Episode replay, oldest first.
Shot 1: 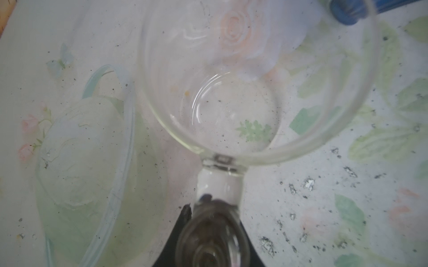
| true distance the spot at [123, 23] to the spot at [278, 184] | 25 cm. |
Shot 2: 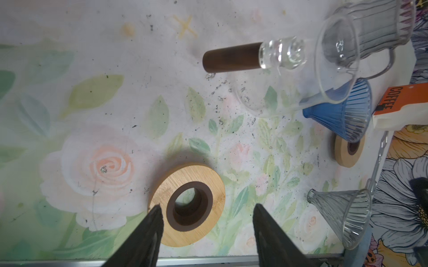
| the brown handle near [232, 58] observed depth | 14 cm. |
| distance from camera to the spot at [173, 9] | 17 cm. |
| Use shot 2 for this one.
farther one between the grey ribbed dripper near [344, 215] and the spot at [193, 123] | The grey ribbed dripper near [344, 215]. |
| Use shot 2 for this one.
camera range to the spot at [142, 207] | 19 cm. |
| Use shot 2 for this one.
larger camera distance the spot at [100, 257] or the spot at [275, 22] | The spot at [275, 22]. |
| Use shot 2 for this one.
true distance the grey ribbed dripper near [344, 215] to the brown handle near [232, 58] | 31 cm. |
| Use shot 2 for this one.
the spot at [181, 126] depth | 20 cm. |
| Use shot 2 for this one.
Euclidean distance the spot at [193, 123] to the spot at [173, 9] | 13 cm. |
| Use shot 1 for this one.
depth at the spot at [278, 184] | 15 cm. |
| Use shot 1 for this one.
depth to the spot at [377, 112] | 14 cm. |
